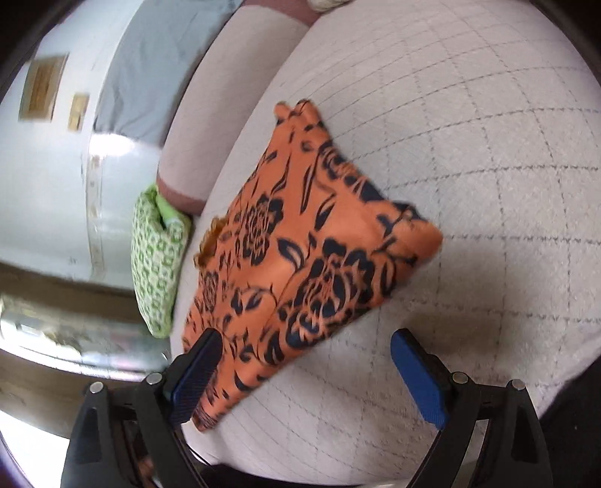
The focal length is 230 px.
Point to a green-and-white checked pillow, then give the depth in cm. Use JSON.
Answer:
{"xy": [157, 258], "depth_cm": 65.7}

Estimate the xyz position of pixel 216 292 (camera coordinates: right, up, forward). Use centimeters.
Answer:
(-12.2, -4.2, 30.7)

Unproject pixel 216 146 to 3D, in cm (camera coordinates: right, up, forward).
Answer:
(-25.3, 34.1, 57.9)

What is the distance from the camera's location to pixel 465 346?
8.4cm

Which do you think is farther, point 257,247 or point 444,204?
point 257,247

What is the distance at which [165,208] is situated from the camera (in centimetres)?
71.2

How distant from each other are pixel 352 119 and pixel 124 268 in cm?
159.6

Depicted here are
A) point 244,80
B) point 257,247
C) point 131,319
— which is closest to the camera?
point 257,247

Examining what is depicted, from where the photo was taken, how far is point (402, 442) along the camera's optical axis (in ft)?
0.30

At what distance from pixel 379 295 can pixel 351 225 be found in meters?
0.04

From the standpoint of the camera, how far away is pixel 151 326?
0.75 metres

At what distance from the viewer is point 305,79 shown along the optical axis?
0.962 feet

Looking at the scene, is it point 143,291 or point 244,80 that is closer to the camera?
point 244,80

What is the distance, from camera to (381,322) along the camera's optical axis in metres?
0.13

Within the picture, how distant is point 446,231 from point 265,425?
23.3cm

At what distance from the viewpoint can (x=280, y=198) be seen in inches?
7.72

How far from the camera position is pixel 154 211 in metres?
0.70

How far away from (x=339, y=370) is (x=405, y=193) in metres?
0.12
